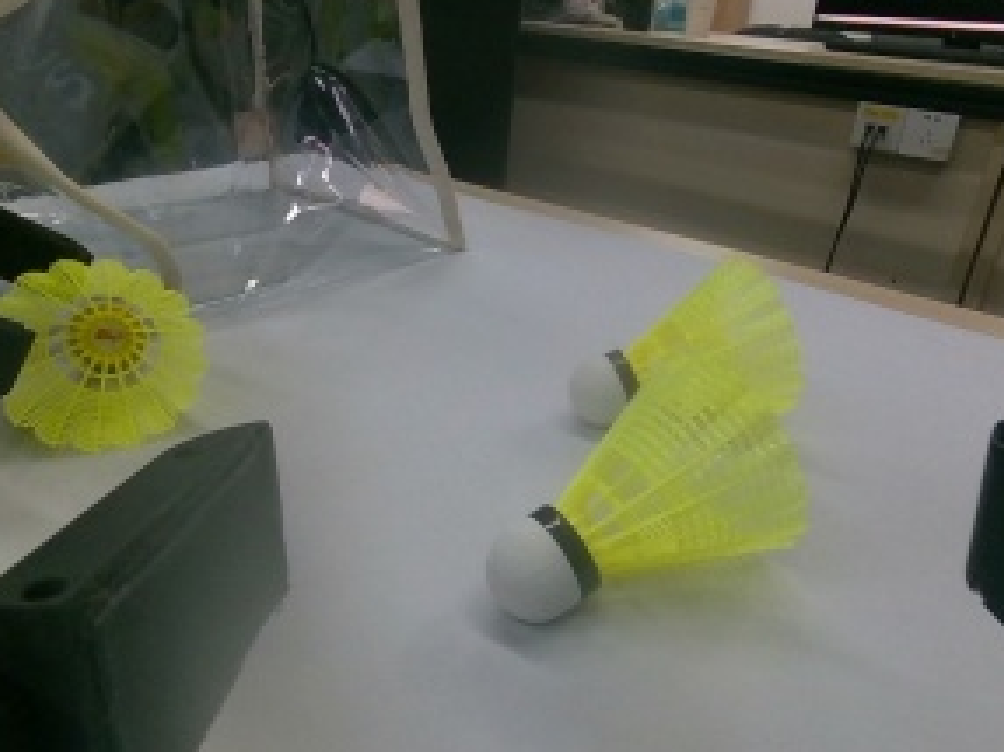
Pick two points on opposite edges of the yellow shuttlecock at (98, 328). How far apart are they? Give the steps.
Real size ≈ 6.1 cm
Endpoints: (92, 264), (111, 445)
Size in pixels = √((111 - 92)² + (445 - 264)²) = 182 px
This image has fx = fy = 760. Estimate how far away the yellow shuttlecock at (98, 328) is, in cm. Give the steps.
Depth = focal length · real size / size in pixels = 760 · 6.1 / 182 = 25.5 cm
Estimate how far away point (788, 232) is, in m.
1.527
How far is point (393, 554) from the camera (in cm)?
22.1
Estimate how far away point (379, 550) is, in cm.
22.2
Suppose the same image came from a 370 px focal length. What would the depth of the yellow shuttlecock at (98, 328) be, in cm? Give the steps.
Depth = focal length · real size / size in pixels = 370 · 6.1 / 182 = 12.4 cm
